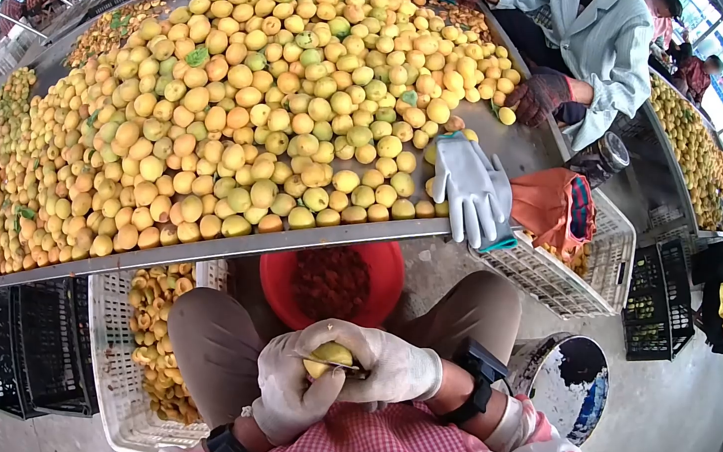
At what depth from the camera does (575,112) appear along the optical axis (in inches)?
27.78

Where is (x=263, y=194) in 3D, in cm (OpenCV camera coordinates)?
(-14.3, -4.8, 43.4)

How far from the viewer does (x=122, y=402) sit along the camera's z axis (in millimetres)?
511

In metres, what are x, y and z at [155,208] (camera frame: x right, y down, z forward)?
(-0.351, -0.040, 0.439)

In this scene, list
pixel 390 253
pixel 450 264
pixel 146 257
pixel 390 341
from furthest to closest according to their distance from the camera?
pixel 450 264, pixel 390 253, pixel 146 257, pixel 390 341

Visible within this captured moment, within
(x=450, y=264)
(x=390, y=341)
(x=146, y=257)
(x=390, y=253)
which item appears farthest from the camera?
(x=450, y=264)

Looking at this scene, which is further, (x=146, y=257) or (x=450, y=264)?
(x=450, y=264)

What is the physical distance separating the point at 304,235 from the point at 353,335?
20.9 centimetres

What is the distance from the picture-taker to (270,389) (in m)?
0.251

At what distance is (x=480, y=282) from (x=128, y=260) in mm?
588

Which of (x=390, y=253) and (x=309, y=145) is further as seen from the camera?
(x=390, y=253)

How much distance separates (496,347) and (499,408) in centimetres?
17.9

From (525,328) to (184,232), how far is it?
1022 millimetres

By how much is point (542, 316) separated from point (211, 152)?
1.087m

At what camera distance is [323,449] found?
0.671 ft

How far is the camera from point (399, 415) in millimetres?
293

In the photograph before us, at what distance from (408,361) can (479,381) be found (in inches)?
3.76

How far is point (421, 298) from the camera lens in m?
0.863

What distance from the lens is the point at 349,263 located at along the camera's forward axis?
85.6 centimetres

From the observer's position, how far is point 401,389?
0.806 ft

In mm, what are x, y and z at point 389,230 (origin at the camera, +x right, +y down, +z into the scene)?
(41, 6, 445)

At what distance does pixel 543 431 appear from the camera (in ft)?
0.834
